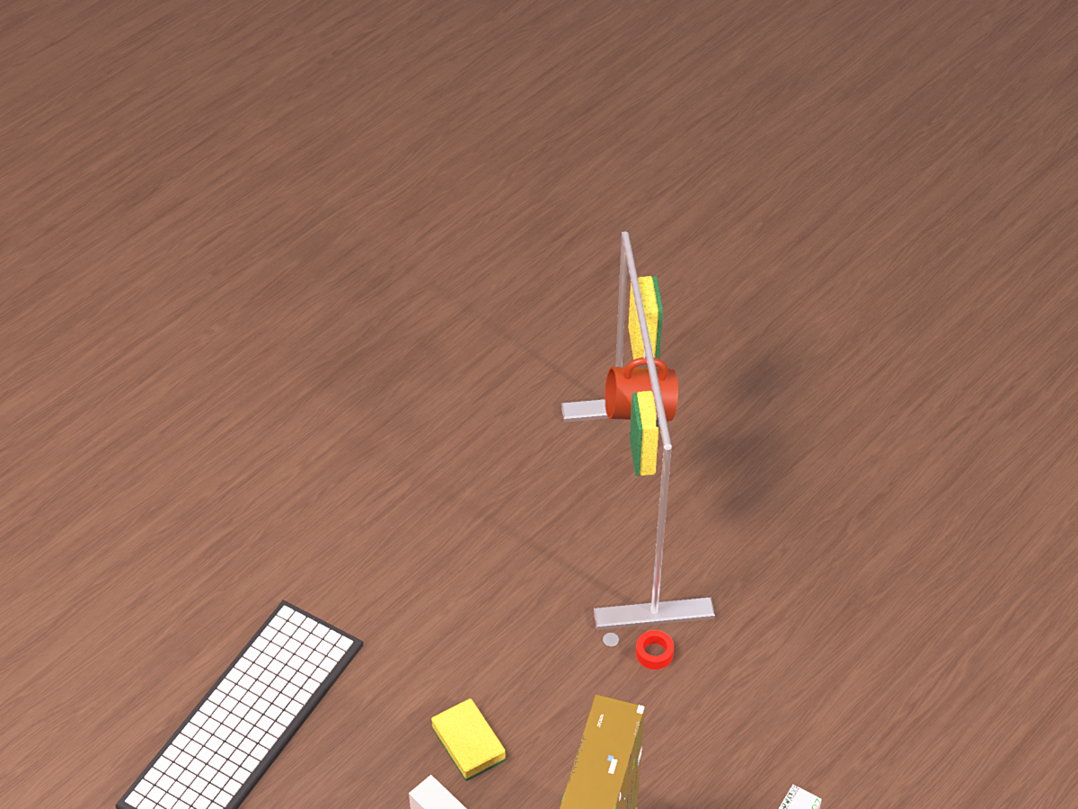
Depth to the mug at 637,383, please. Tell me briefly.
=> The camera sees the mug at 637,383 at a depth of 2.47 m.
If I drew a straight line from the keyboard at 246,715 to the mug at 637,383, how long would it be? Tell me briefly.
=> Going straight from the keyboard at 246,715 to the mug at 637,383 covers 0.66 m.
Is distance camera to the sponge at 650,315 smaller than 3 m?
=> Yep.
